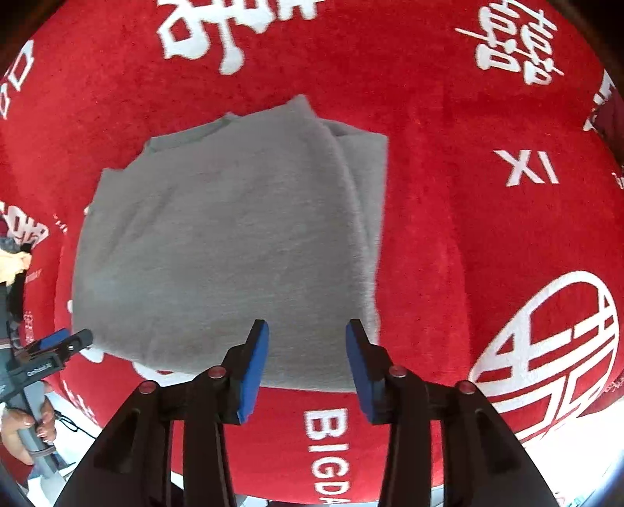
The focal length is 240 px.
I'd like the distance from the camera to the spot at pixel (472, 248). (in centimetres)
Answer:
The camera is 19.6 cm from the spot at pixel (472, 248).
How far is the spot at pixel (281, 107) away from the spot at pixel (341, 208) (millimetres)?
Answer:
The distance is about 153 mm.
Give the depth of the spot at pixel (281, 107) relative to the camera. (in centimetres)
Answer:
23.3 cm from the camera.
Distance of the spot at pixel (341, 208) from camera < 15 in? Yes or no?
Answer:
Yes.
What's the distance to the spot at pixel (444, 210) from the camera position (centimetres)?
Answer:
Depth: 20.7 cm.
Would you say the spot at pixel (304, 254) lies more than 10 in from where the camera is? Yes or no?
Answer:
No.
